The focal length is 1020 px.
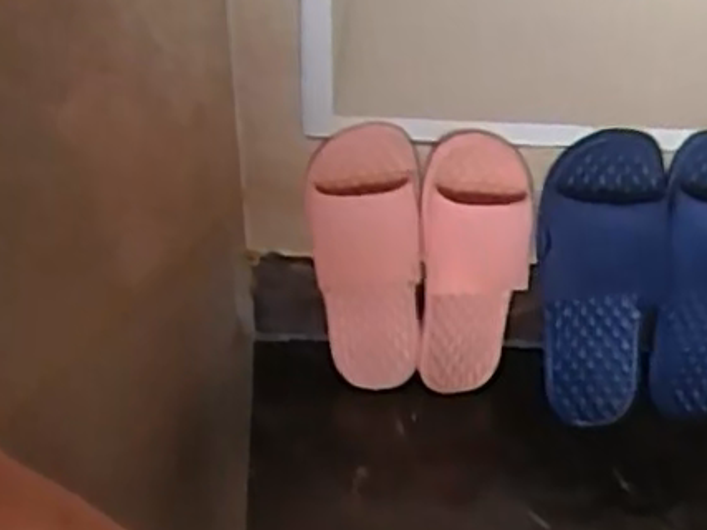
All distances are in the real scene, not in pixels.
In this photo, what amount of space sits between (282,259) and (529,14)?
38.0cm

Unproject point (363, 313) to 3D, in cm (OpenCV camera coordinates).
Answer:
(0.9, 4.5, 94.2)

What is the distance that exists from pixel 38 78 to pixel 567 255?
47.2cm

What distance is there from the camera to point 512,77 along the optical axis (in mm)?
1137

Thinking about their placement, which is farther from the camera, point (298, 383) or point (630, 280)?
point (298, 383)

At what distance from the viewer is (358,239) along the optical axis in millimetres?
949

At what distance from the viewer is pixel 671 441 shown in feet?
3.136

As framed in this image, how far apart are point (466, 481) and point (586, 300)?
0.201 meters

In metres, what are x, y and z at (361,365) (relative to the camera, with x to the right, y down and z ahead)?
(0.008, 0.096, 0.987)

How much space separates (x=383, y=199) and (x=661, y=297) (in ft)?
0.872

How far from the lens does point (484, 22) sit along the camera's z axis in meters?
1.102

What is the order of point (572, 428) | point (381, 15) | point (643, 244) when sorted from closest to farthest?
point (643, 244) → point (572, 428) → point (381, 15)

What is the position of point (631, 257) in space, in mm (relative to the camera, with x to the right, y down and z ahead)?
(241, -6, 879)

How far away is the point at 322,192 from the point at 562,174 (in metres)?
0.216

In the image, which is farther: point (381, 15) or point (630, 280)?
point (381, 15)

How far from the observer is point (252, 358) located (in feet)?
3.387

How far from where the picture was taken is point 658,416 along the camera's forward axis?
96.9cm

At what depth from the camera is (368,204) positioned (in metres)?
0.916

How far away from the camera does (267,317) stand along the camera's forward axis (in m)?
1.026

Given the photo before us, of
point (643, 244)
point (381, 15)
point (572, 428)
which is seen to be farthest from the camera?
point (381, 15)

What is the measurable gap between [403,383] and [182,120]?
33.5 cm

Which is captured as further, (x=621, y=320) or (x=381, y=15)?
(x=381, y=15)

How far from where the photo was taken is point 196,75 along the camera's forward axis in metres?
0.837
